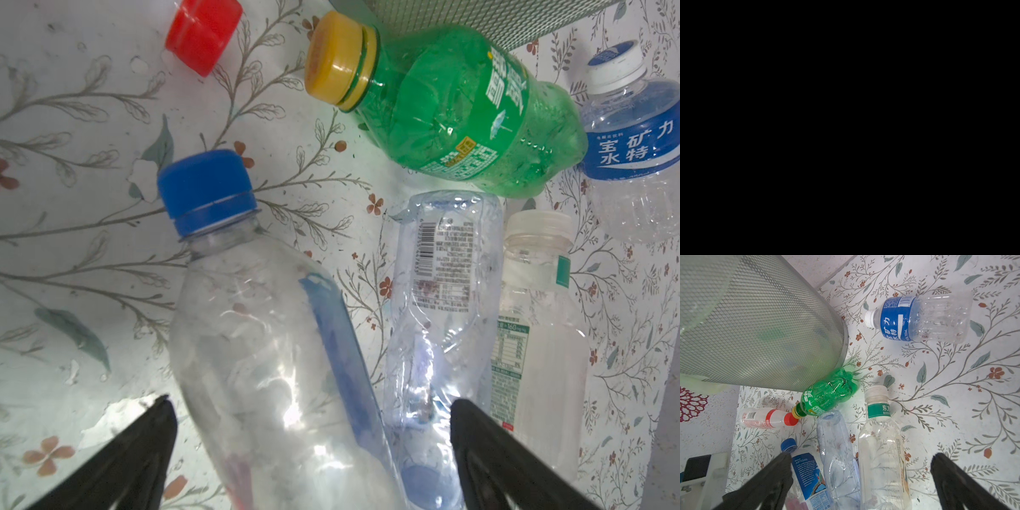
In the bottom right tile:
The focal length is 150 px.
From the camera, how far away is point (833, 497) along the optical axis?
27.4 cm

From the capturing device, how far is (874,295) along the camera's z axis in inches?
12.89

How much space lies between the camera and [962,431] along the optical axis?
187 millimetres

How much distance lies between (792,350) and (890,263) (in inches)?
10.99

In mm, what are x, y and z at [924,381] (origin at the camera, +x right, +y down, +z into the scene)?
(121, -1, 229)

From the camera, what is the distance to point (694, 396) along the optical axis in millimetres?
634

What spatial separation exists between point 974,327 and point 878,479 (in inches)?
9.44

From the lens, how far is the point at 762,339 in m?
0.220

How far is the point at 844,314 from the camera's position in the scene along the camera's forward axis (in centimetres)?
37.8

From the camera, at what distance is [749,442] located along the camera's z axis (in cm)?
53.9

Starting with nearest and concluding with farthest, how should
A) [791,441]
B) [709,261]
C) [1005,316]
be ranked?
[709,261] → [1005,316] → [791,441]

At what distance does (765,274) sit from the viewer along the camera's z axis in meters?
0.193

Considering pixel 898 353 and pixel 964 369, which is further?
pixel 898 353

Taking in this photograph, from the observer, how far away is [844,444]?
288 mm

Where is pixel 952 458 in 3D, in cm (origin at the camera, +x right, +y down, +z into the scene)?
(13.8, 9.5, 18.9)

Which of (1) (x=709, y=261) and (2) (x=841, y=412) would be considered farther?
(2) (x=841, y=412)

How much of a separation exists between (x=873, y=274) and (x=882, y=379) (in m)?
0.246

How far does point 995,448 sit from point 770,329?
0.328 m

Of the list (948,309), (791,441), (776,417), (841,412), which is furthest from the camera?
(776,417)

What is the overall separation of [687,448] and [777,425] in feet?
1.456

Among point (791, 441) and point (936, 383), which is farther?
point (791, 441)

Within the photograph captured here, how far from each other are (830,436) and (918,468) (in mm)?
152

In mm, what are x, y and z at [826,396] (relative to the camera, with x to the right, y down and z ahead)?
(-43, 24, 286)
